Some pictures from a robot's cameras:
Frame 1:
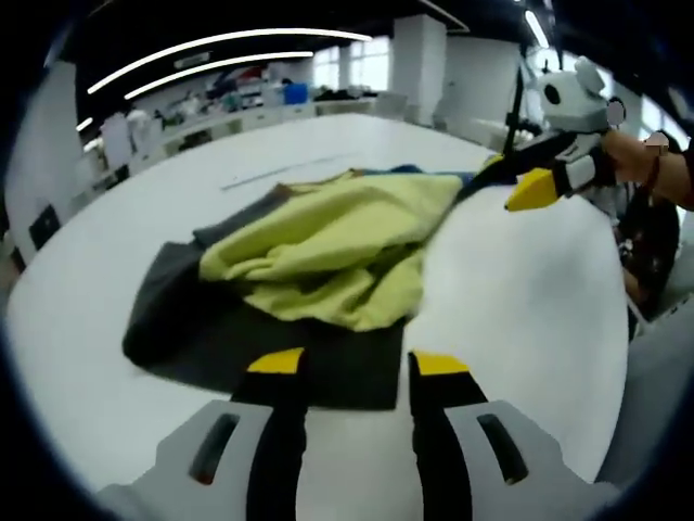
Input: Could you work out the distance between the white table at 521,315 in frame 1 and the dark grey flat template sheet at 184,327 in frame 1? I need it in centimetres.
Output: 26
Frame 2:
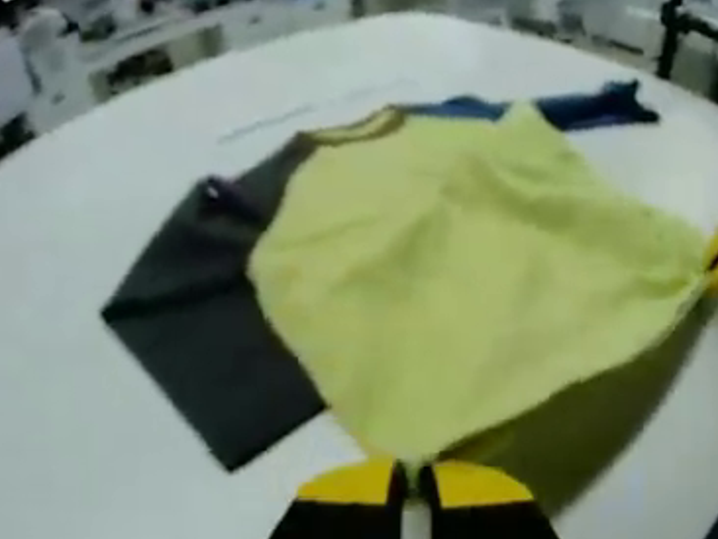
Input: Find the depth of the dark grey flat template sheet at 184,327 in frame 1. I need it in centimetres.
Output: 13
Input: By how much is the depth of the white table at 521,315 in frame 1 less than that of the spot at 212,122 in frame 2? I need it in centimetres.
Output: 39
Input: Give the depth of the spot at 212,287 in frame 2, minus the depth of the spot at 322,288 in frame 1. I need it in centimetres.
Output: 12
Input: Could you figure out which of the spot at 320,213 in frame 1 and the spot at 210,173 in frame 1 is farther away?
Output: spot at 210,173 in frame 1
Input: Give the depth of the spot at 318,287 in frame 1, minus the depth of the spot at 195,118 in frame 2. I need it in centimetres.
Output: -41
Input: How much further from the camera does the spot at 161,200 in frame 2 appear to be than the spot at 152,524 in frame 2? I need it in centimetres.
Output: 23
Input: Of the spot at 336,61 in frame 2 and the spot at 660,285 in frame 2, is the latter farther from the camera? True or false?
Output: false
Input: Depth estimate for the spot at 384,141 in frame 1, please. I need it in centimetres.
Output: 54
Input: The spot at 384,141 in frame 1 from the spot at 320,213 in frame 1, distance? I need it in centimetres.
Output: 46
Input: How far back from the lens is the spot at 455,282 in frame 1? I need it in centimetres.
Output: 18
